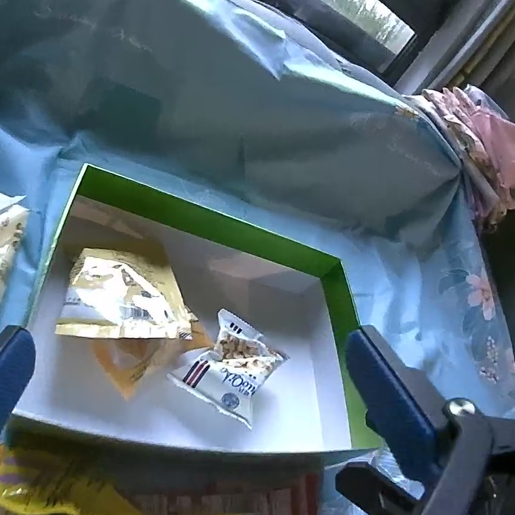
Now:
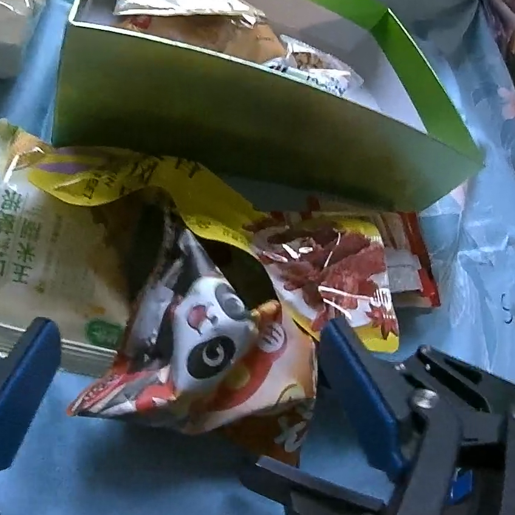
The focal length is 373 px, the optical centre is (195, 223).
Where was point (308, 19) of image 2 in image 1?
[256, 272]
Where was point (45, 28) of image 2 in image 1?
[6, 304]
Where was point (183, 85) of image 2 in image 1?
[93, 440]
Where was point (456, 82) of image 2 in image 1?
[420, 280]
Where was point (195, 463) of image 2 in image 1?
out of view
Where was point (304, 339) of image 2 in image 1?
out of view
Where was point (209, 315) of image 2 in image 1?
out of view
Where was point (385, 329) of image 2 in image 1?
out of view
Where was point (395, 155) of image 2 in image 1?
[282, 459]
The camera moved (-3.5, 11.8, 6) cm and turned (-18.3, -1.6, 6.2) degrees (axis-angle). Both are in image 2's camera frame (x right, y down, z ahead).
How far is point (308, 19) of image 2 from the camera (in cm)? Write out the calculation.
Match in image 1: (256, 272)
Lens distortion: too large to triangulate
Depth ≈ 30.9 cm
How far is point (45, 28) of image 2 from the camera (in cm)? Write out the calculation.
Match in image 1: (6, 304)
Lens distortion: too large to triangulate
Depth ≈ 20.2 cm
